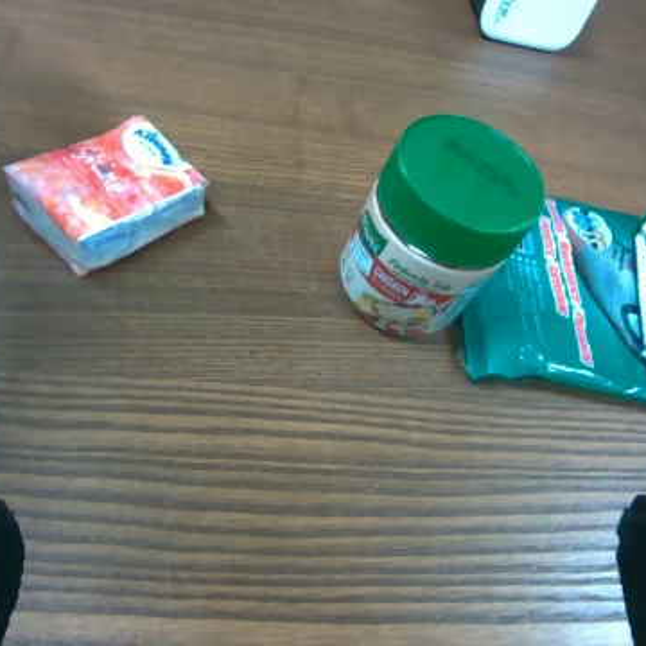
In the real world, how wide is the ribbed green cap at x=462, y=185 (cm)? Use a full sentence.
The ribbed green cap at x=462, y=185 measures 6.1 cm across.
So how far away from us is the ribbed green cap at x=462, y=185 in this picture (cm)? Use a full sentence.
From the viewpoint of this photo, the ribbed green cap at x=462, y=185 is 23.0 cm away.
